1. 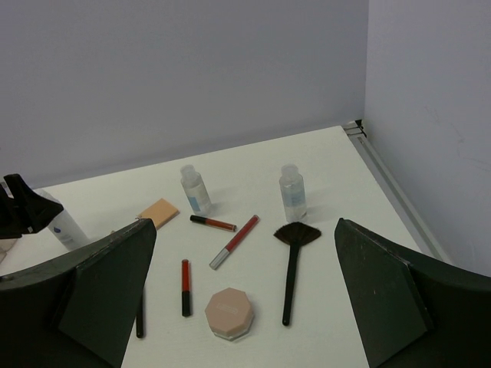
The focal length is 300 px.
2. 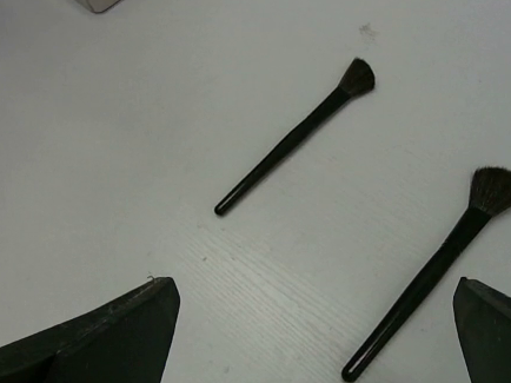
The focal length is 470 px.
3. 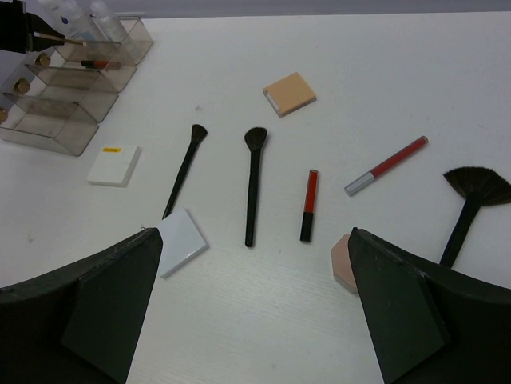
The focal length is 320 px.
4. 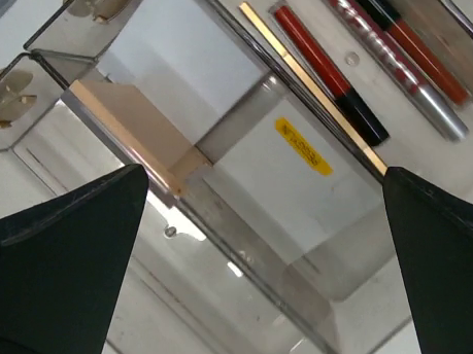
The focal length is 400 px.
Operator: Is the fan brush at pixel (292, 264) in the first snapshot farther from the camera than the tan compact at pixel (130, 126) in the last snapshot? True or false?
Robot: true
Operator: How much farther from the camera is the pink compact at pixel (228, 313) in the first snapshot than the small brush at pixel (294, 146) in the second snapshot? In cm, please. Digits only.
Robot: 6.5
